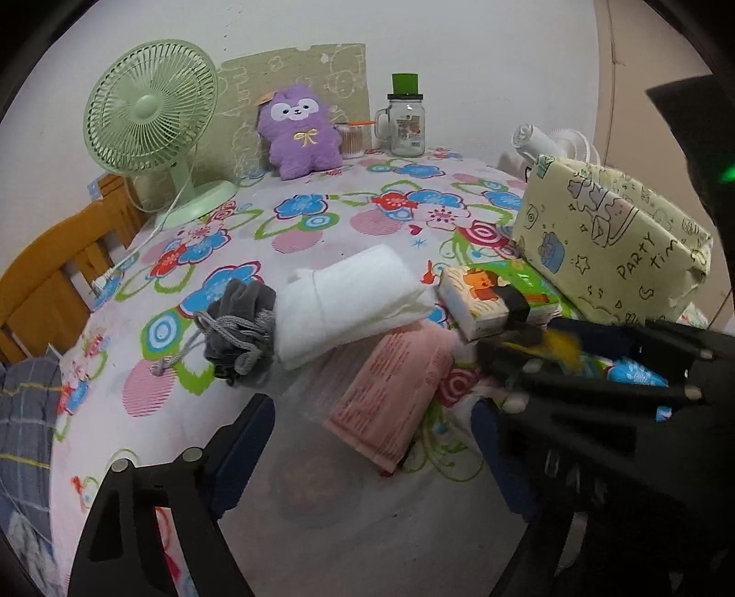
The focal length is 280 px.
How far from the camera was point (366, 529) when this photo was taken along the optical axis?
0.336 feet

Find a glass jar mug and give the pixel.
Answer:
(407, 122)

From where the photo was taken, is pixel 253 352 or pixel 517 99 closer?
pixel 253 352

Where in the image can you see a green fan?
[149, 108]

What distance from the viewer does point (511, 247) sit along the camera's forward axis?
25.0 cm

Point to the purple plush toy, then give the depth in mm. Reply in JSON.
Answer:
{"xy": [301, 131], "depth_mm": 412}

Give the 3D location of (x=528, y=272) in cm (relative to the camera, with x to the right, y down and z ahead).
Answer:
(11.6, -3.6, 18.3)

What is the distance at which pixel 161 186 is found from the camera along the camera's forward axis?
444mm

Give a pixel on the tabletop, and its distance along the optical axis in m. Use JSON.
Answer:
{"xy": [322, 542], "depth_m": 0.098}

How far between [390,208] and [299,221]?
11.0 cm

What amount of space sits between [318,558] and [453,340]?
0.146 meters

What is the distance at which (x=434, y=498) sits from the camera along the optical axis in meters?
0.111

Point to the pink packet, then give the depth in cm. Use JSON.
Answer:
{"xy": [395, 391], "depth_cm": 13.6}

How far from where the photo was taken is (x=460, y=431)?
133mm

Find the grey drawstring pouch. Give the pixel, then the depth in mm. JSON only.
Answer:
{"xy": [239, 331], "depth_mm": 144}

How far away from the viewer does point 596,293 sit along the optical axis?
0.158m

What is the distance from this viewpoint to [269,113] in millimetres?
401

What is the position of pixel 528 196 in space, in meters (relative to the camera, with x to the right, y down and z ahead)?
(0.135, -0.106, 0.197)

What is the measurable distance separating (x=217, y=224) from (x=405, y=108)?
41.2cm

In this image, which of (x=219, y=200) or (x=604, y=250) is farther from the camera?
(x=219, y=200)

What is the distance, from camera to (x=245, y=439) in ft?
0.263

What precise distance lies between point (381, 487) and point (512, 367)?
8.1 centimetres
